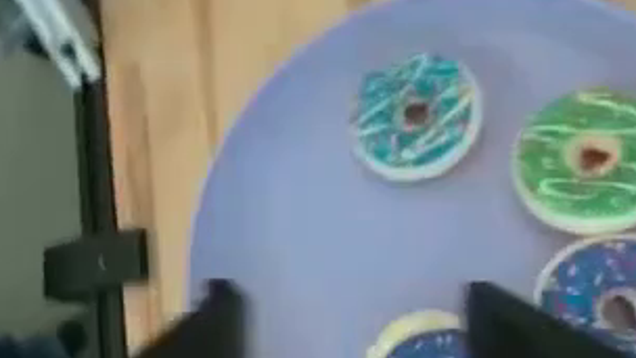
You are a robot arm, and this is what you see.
lens-to-flat lavender round plate at (291, 237) distance: 26.3 cm
estimated 3D distance, the flat lavender round plate at (291, 237) to pixel (348, 338): 4.4 cm
camera depth of pixel (155, 122): 32.1 cm
pixel (628, 172) depth estimate: 21.0 cm
